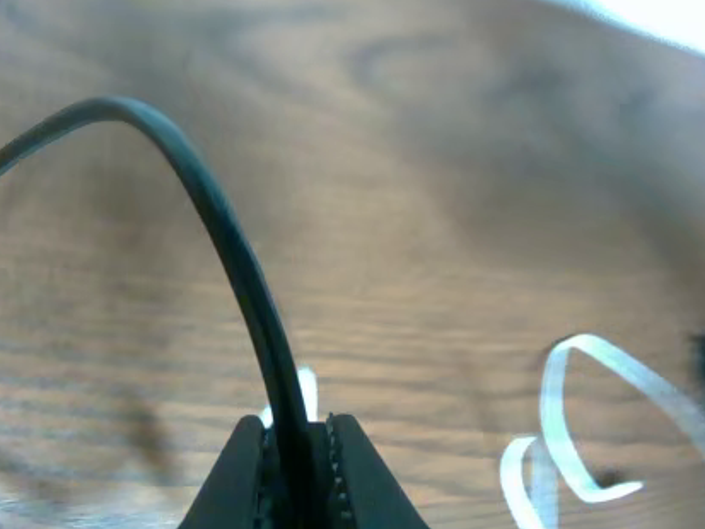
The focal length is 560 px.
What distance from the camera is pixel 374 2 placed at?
35.3 centimetres

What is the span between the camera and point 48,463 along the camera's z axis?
21.5 cm

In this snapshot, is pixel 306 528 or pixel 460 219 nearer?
pixel 306 528

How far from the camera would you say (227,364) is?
0.26 meters

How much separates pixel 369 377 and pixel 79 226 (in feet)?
0.53

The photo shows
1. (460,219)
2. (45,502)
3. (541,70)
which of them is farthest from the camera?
(541,70)

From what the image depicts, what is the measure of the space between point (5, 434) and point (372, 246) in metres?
0.20

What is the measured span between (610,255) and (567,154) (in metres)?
0.08

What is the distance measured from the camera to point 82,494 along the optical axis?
21.9cm

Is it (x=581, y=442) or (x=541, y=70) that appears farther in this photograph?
(x=541, y=70)

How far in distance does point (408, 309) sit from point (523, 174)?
0.14m

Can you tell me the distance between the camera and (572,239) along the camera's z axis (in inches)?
15.41

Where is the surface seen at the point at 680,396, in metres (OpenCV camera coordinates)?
(0.225, 0.091, 0.408)

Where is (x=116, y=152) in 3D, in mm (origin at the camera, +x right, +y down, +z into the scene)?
(-113, -54, 254)

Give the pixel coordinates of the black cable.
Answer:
[103,106]

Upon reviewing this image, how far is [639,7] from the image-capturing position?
461 mm

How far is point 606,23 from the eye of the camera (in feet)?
1.54

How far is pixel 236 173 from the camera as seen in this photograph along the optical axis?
282 millimetres
